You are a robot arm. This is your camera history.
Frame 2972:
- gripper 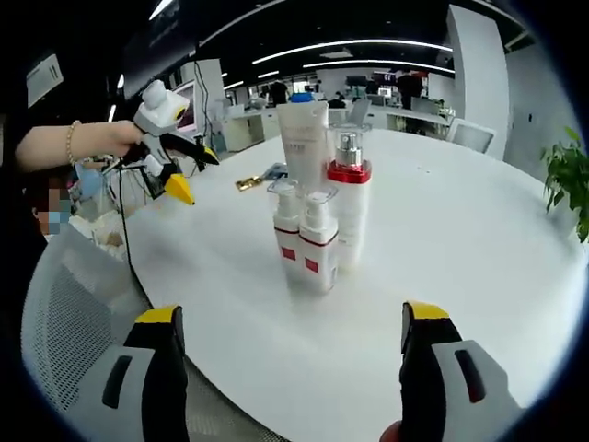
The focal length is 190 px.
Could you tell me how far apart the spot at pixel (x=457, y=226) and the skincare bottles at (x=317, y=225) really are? 29.0 cm
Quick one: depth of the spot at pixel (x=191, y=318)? 19.6 cm
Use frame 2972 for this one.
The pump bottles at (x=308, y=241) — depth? 16.3 cm
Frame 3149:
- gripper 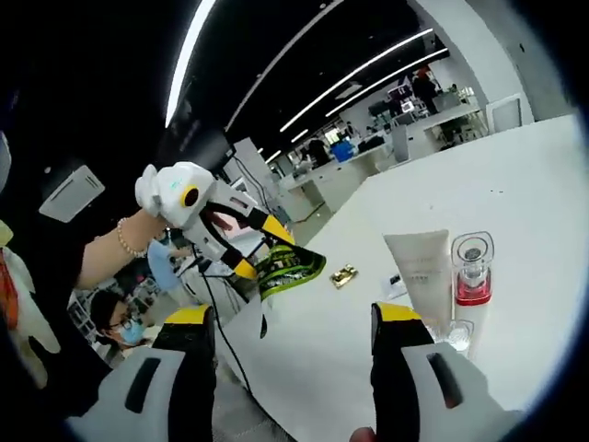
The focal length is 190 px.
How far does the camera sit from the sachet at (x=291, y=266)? 18.1 cm
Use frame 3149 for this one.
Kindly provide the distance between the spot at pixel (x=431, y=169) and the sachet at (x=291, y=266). 79.9 cm
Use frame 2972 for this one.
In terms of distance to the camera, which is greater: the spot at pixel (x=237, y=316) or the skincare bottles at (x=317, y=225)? the spot at pixel (x=237, y=316)
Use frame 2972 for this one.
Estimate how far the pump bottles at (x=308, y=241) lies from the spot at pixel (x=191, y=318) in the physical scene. 17.3 cm
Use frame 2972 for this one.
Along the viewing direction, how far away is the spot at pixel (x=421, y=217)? 28.6 cm
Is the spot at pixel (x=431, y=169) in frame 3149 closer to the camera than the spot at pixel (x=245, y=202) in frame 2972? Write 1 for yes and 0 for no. 0
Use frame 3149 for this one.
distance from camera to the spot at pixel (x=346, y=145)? 262.4 cm
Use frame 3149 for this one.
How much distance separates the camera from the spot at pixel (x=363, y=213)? 72.1 cm
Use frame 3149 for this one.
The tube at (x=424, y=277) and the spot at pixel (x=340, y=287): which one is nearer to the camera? the tube at (x=424, y=277)
